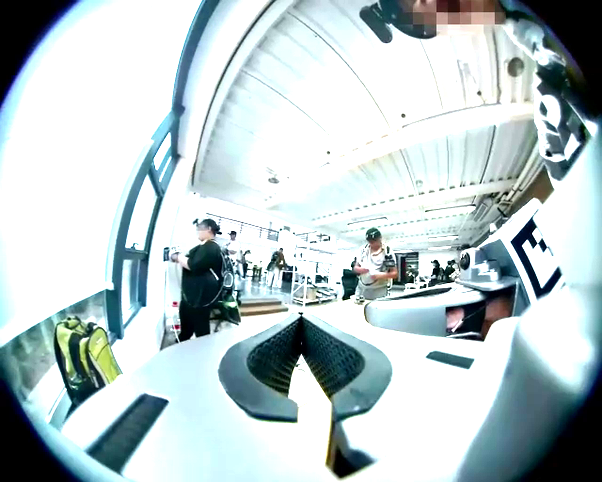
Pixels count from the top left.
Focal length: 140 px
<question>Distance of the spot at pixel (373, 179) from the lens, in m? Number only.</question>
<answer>2.43</answer>
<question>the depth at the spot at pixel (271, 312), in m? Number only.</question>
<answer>3.02</answer>
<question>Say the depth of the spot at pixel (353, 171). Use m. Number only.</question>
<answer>2.32</answer>
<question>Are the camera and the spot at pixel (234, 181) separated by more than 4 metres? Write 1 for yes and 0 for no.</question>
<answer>0</answer>
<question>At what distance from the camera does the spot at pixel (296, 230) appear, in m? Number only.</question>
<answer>6.09</answer>
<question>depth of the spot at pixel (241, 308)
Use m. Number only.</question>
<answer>2.73</answer>
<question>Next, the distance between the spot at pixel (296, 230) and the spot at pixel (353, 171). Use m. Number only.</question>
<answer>3.99</answer>
